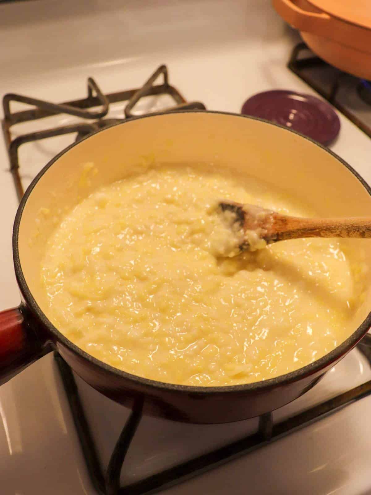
1. The creamy melted cheese near x=187, y=282 or the purple ceramic lid near x=296, y=113: which one is nearer the camera?
[a] the purple ceramic lid [b] the creamy melted cheese
[b]
2. Looking at this picture, how long is the purple ceramic lid near x=296, y=113?
[a] 16.7 centimeters [b] 9.1 centimeters
[b]
3. The creamy melted cheese near x=187, y=282 length?
[a] 68.7 centimeters [b] 22.0 centimeters [c] 12.5 centimeters [d] 38.9 centimeters
[b]
